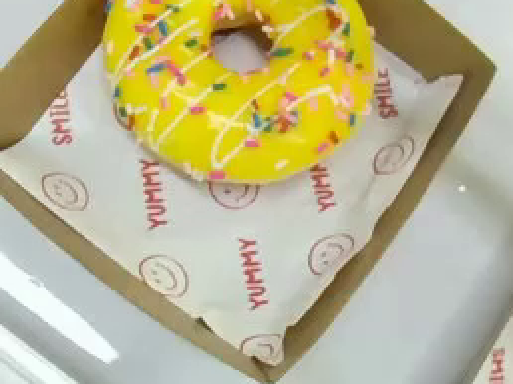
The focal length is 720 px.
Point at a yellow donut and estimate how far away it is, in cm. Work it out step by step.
Location: (265, 126)
Endpoints: (106, 53), (372, 53)
Size in the image = 372 - 106 = 266 px
Real size ~ 9.0 cm
Depth = focal length * real size / size in the image = 720 * 9.0 / 266 = 24.4 cm
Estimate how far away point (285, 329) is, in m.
0.233
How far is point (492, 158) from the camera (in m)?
0.267
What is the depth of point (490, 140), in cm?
26.8
